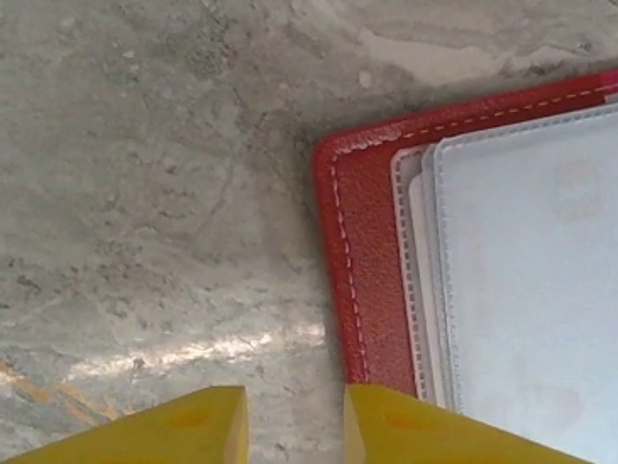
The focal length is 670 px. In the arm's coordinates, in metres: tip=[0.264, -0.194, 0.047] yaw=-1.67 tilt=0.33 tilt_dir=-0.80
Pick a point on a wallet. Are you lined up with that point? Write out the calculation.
Wallet: pixel (573, 263)
Where the gripper would land: (256, 323)
Offset right in the image ≈ 0.059 m
Offset up in the image ≈ 0.010 m
Image right, in the arm's axes = (cos(yaw), sin(yaw)) = (cos(-1.67), sin(-1.67)) = (-0.099, -0.995)
Image up, in the arm's axes = (-sin(yaw), cos(yaw)) = (0.995, -0.099)
Move = offset right × image right + offset up × image up = 0.059 × (-0.099, -0.995) + 0.010 × (0.995, -0.099) = (0.004, -0.060) m
New position = tip + move = (0.264, -0.194) + (0.004, -0.060) = (0.268, -0.254) m
Distance to move = √(0.004² + (-0.060)²) = 0.060 m
Lined up (within 0.02 m)? 0.060 ≥ 0.02, so no
